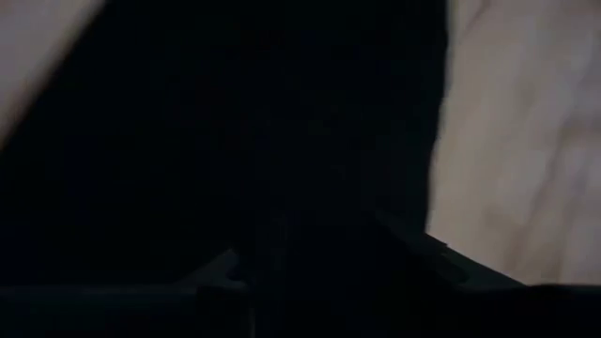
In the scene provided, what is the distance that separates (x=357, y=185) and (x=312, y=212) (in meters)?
0.037

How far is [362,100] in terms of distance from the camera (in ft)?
0.707

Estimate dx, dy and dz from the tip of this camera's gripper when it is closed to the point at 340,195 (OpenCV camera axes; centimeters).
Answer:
(1.4, -0.4, 8.8)

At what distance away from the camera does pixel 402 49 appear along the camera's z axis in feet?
0.779

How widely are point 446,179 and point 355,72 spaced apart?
0.106 meters

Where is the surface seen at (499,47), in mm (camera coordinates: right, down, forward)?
(186, -118, 286)

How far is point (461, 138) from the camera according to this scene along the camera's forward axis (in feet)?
0.804

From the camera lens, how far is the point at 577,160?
0.977ft

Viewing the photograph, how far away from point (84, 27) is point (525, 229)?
340mm

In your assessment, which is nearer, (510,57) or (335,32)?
(335,32)

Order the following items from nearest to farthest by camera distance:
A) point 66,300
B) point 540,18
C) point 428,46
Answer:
point 66,300
point 428,46
point 540,18

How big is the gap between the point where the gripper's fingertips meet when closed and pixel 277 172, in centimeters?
8.1

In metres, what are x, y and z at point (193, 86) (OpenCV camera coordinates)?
(-0.063, -0.049, 0.174)

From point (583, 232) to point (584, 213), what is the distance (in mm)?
19

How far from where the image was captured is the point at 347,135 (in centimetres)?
20.7

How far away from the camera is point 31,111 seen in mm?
143

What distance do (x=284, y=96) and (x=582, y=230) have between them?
0.999ft

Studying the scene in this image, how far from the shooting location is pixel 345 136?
206 millimetres

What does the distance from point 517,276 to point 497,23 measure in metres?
0.235

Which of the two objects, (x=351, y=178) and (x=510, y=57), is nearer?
(x=351, y=178)

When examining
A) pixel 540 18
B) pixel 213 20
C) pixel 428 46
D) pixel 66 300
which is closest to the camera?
pixel 66 300

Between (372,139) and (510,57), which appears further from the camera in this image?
(510,57)

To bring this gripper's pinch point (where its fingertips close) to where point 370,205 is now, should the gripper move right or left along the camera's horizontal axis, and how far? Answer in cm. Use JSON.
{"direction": "right", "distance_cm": 3.5}

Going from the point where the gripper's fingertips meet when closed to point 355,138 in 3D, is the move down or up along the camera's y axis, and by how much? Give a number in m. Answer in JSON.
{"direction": "up", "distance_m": 0.042}

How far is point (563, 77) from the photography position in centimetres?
31.6

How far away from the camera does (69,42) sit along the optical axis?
0.505 feet

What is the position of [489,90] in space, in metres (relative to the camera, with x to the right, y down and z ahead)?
(0.167, -0.073, 0.269)
